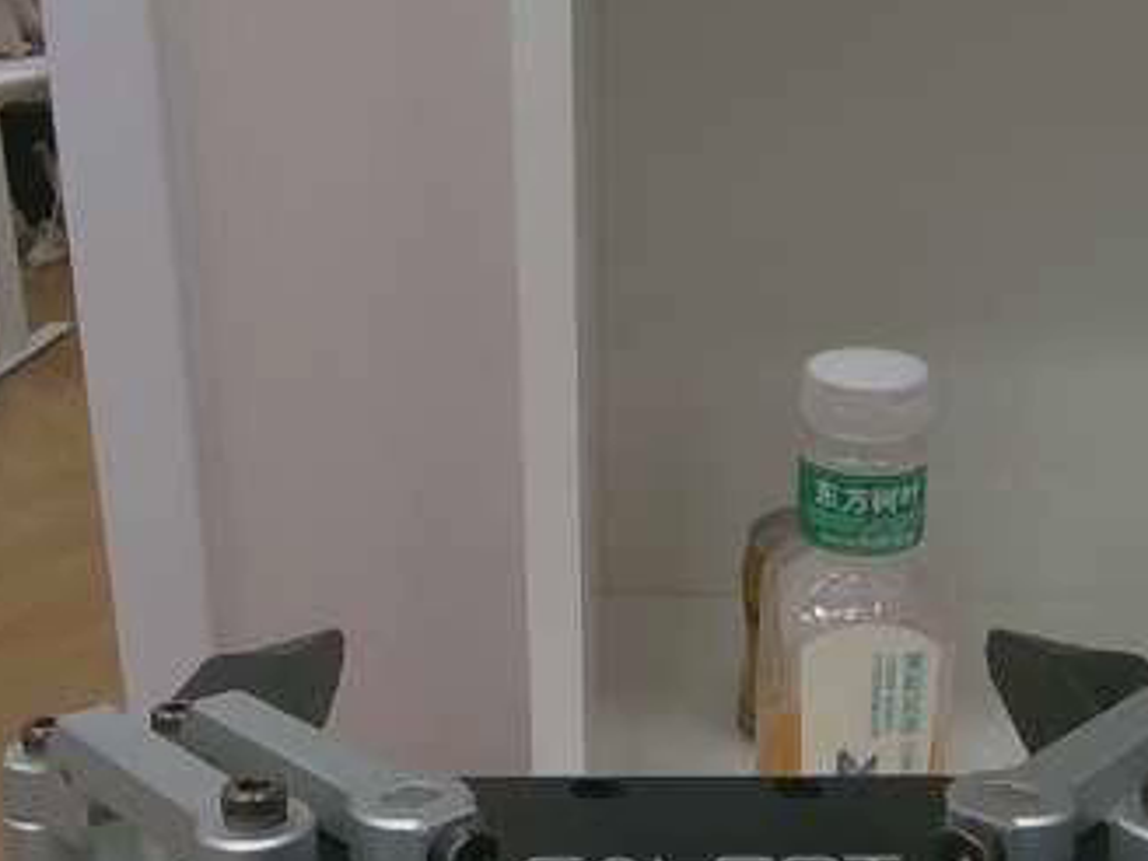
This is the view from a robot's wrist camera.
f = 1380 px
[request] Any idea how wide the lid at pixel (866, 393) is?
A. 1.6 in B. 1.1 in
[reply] A. 1.6 in
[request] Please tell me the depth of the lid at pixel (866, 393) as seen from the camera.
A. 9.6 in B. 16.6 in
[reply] B. 16.6 in
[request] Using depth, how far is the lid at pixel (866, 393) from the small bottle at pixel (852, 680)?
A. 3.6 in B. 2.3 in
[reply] A. 3.6 in
